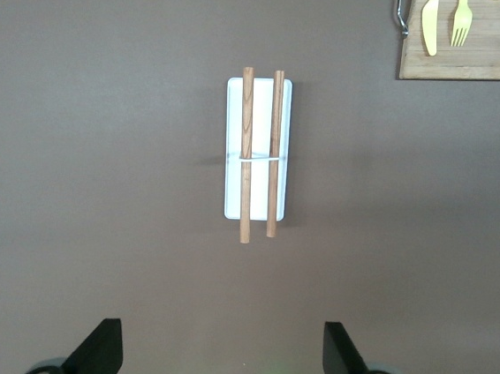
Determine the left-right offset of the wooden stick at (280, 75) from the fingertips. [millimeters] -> right by 58 mm
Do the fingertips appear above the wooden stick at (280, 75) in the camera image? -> no
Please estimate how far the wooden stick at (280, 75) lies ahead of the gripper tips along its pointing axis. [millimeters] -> ~319 mm
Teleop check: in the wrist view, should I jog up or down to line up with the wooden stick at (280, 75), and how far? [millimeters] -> up by 221 mm
